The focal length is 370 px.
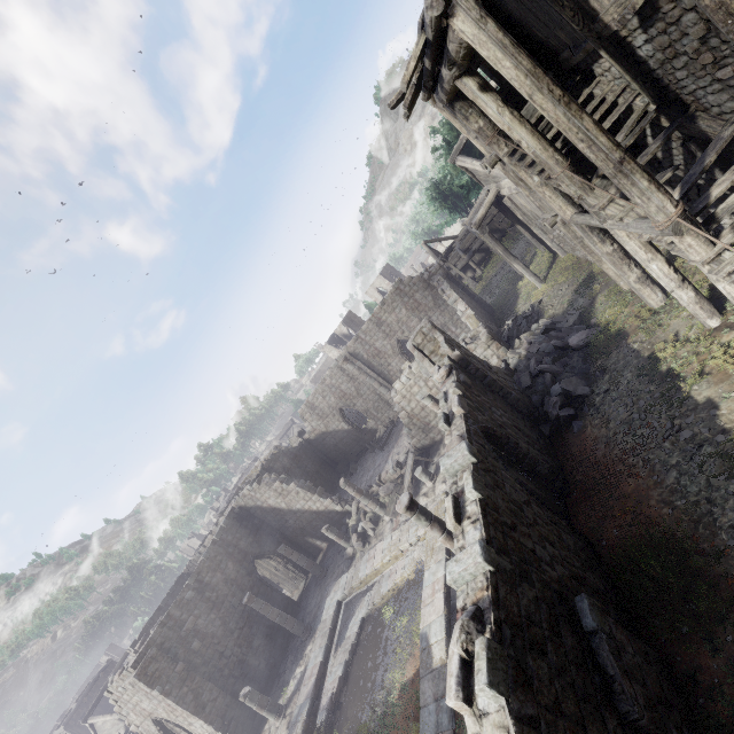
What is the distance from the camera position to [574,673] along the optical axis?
16.2 ft

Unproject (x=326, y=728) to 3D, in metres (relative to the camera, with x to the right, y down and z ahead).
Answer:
(-1.53, 13.61, 13.80)

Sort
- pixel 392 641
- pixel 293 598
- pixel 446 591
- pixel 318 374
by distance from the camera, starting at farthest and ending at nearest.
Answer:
pixel 318 374, pixel 293 598, pixel 392 641, pixel 446 591

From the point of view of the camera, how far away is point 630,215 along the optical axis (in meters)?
7.66

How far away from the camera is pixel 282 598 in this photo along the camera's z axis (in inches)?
914

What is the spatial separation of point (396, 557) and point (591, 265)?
16.5 m

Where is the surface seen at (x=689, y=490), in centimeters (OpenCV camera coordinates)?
(656, 251, 746)

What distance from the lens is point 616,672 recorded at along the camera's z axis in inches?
201

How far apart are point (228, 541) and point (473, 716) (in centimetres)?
2316

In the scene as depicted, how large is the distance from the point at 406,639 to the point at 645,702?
986 centimetres

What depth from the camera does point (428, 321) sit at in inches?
519

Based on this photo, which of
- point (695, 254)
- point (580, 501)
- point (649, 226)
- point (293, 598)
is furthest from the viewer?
point (293, 598)

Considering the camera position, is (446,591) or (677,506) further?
(446,591)

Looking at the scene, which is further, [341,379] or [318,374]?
[318,374]

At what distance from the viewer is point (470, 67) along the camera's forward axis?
7.86 metres

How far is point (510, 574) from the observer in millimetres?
5602

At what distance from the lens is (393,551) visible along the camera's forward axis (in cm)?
1666

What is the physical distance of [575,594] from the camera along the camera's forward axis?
630 cm

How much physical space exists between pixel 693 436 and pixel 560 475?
3.39 meters

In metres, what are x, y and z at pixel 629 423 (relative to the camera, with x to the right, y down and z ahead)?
(7.05, 1.53, 9.88)

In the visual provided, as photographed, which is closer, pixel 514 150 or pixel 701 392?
pixel 701 392

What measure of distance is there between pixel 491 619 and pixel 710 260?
279 inches

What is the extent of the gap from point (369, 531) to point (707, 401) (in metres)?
16.5
